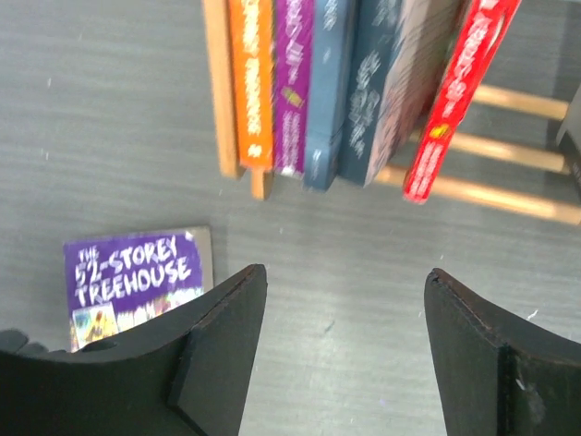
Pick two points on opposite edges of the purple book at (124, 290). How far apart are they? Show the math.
True size ≈ 13.3 cm
Edge pixels: (67, 296), (212, 281)
Size in pixels = sqrt((212 - 67)^2 + (296 - 281)^2) = 146 px
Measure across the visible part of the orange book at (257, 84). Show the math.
True size ≈ 2.2 cm
Edge pixels: (234, 84), (272, 84)
Size in pixels = 272 - 234 = 38 px
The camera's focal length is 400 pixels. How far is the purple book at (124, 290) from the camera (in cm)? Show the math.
Depth = focal length * true size / size in pixels = 400 * 13.3 / 146 = 36.4 cm
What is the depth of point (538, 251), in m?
0.38
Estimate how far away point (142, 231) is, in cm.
38.4
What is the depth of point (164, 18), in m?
0.39
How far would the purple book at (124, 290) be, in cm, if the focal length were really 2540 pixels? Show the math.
Depth = focal length * true size / size in pixels = 2540 * 13.3 / 146 = 231.4 cm
